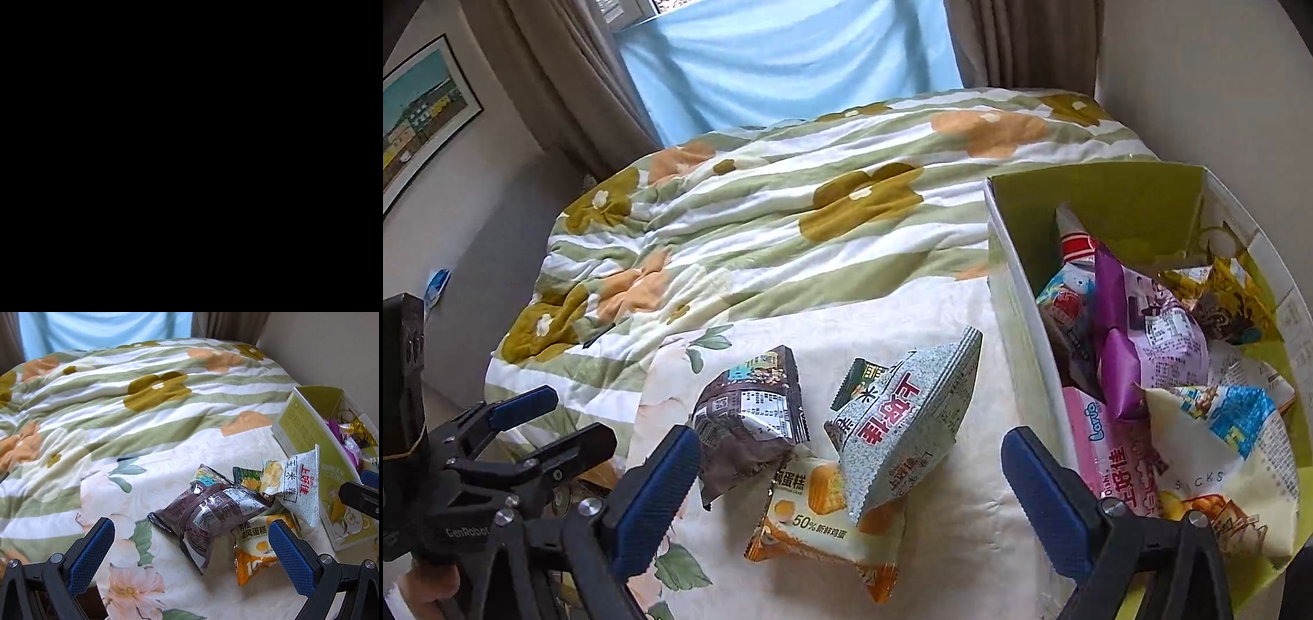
<question>What's the front-to-back distance from the orange cake packet at (255,547) to the small green packet at (247,477), relative to the camera?</question>
<answer>10.7 cm.</answer>
<question>the dark brown packet at (207,512) vs the green-striped flowered quilt at (104,405), which is further away</question>
<answer>The green-striped flowered quilt.</answer>
<question>So is the spot at (243,482) further from the camera than 22 cm, would you say?</question>
<answer>Yes.</answer>
<question>How distant is the orange cake packet at (255,547) from the small green packet at (247,477)?</question>
<answer>13.9 cm.</answer>
